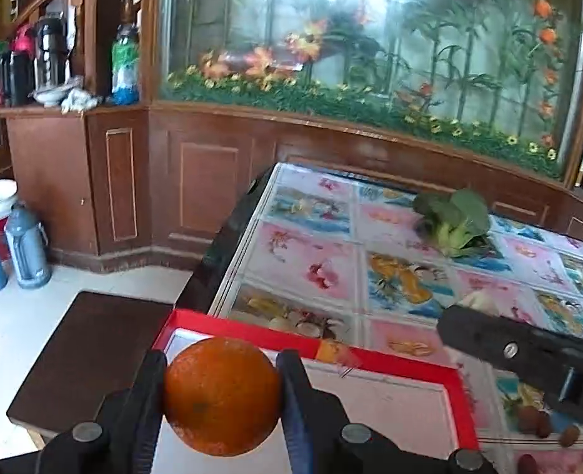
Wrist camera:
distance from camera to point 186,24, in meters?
1.232
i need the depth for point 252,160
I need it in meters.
1.374
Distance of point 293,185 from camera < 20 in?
Nope
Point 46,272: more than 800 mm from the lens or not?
Yep
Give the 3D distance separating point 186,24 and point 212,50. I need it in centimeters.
14.7
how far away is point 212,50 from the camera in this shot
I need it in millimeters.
1275
